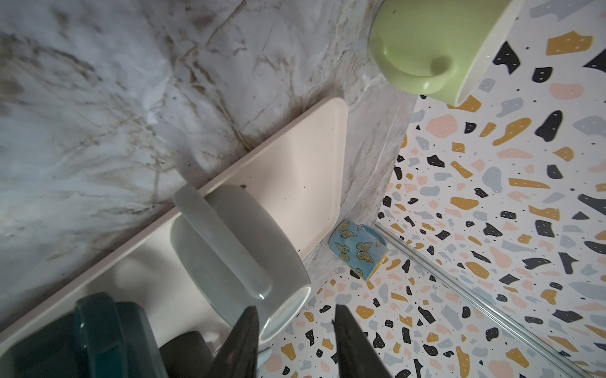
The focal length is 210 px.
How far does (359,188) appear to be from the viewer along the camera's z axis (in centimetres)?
46.8

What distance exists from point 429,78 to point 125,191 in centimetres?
22.9

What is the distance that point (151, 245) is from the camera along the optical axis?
16.3 cm

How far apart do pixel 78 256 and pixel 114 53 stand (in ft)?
0.382

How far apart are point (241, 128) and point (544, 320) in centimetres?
92.5

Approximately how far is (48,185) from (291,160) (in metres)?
0.176

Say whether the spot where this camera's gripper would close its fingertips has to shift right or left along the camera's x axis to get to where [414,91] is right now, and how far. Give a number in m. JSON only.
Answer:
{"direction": "right", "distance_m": 0.094}

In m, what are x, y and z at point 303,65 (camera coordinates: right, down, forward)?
(0.004, -0.104, 0.180)

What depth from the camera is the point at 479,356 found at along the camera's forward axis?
2.235ft

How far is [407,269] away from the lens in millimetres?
819

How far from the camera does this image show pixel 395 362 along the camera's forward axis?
0.696 m

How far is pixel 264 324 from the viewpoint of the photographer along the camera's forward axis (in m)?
0.132

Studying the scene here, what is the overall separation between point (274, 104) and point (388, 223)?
0.786 m

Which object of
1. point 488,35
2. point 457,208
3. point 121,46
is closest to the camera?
point 121,46

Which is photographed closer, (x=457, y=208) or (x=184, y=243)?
(x=184, y=243)

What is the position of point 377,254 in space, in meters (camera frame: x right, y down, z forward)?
(0.164, 0.114, 0.446)

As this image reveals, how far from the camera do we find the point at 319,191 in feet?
1.070

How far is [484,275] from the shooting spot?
65.0cm

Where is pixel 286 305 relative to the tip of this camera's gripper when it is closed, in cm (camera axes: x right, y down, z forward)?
(-0.9, 1.6, 4.4)

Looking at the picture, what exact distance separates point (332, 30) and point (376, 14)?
6.6cm

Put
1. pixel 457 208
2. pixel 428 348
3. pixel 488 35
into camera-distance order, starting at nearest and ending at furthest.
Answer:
pixel 488 35
pixel 457 208
pixel 428 348

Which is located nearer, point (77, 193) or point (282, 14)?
point (77, 193)

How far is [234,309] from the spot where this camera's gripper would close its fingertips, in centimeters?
6.1

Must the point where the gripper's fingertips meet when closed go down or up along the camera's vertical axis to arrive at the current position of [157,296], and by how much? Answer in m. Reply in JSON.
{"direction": "down", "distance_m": 0.037}

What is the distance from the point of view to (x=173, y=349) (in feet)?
0.816

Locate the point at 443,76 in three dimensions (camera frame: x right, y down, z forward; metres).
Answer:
(0.113, -0.089, 0.167)

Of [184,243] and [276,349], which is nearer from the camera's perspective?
[184,243]
